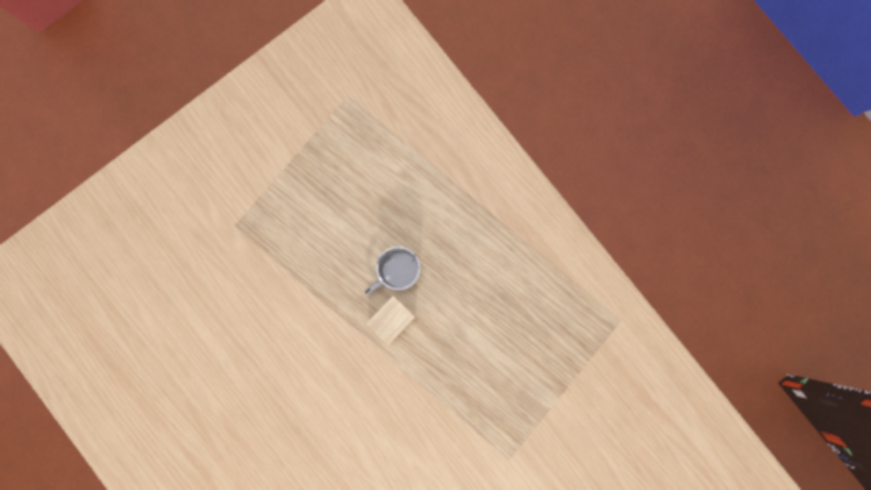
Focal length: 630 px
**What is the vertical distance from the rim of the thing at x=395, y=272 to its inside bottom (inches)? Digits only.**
3

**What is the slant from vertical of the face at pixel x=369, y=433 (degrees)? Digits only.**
90

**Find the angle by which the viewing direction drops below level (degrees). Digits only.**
85

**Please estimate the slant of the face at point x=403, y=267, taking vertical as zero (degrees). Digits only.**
90

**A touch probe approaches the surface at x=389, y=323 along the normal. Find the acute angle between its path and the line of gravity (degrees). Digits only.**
0

